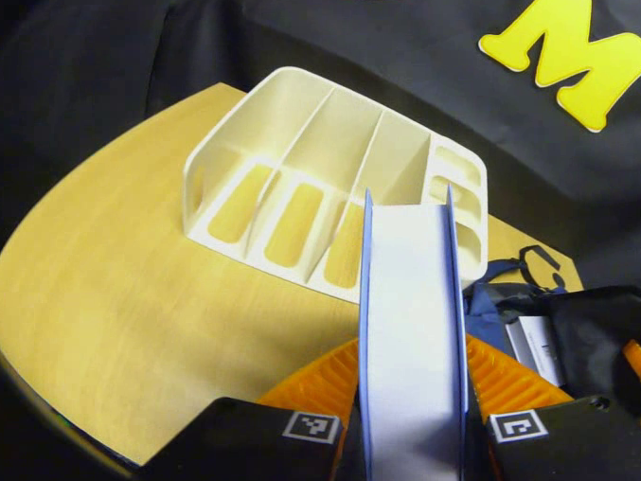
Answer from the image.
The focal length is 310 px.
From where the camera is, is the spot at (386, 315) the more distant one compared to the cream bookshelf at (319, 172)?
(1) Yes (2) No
(2)
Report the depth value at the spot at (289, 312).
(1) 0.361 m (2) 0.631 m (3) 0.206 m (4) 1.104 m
(1)
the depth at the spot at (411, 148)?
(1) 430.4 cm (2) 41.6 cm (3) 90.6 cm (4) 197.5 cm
(2)
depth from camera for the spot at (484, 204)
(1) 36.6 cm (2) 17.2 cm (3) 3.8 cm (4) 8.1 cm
(1)
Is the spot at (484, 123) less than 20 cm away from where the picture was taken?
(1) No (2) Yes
(1)
